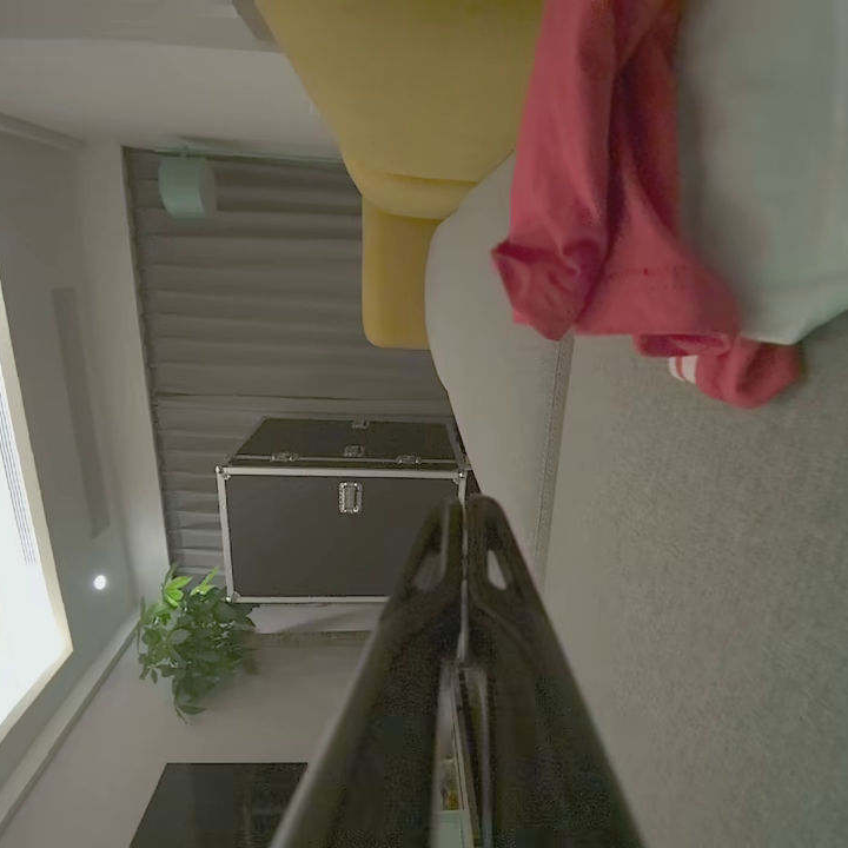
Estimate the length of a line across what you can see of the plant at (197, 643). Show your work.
Physical size ≈ 62.4 cm
Edges: (156, 602), (229, 675)
Size in the image = √((229 − 156)² + (675 − 602)²) = 103 px
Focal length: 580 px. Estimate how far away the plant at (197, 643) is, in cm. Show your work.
Depth = focal length × physical size / size in the image = 580 × 62.4 / 103 = 351.4 cm
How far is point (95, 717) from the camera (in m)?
3.153
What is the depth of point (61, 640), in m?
3.101
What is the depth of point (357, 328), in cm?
361.3
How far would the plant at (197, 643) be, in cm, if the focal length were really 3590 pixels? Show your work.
Depth = focal length × physical size / size in the image = 3590 × 62.4 / 103 = 2174.9 cm
